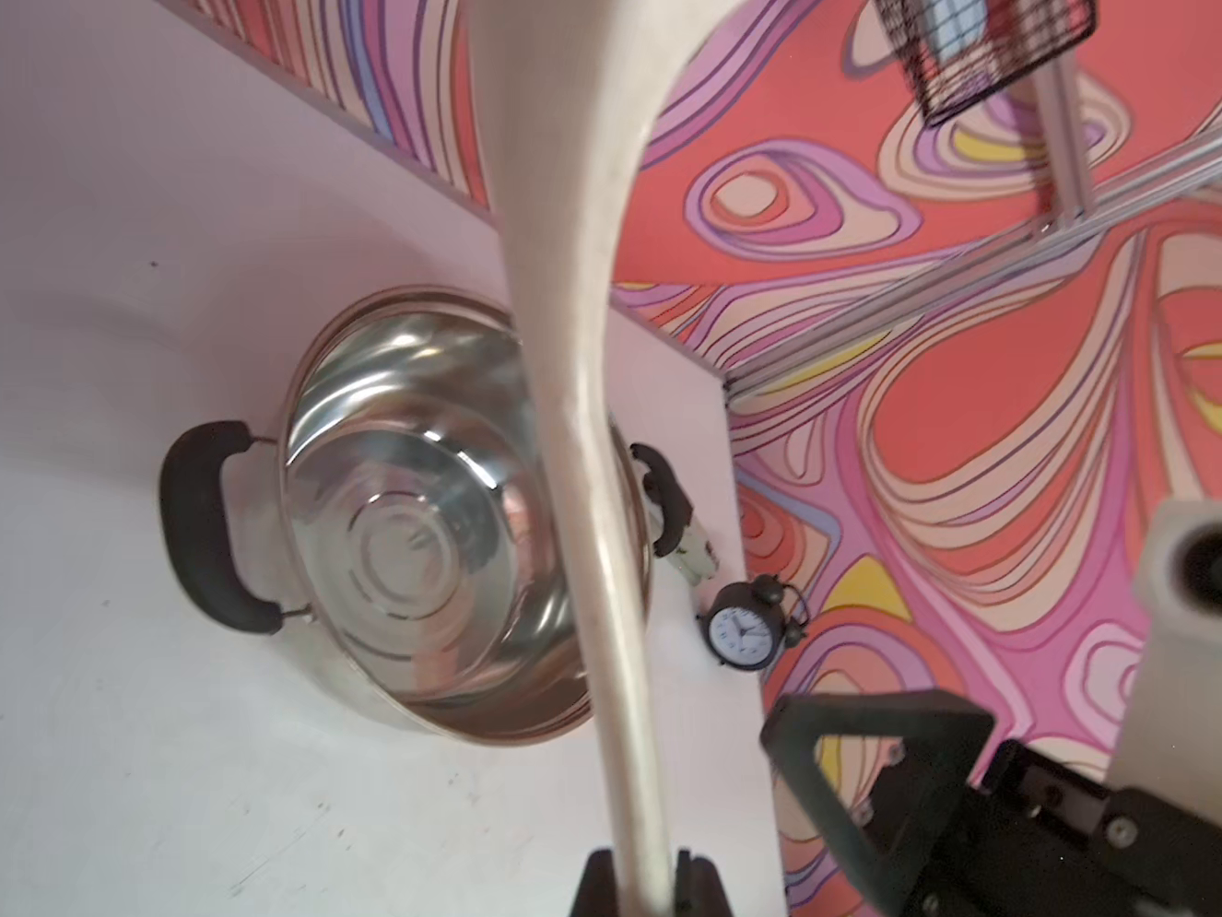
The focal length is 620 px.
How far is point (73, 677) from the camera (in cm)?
29.3
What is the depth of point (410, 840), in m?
0.399
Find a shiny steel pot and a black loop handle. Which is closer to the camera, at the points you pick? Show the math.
Shiny steel pot: pixel (422, 542), depth ~ 45.5 cm
Black loop handle: pixel (194, 511), depth ~ 24.3 cm
Compare the depths: 24.3 < 45.5
Answer: black loop handle
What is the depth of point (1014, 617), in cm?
67.3
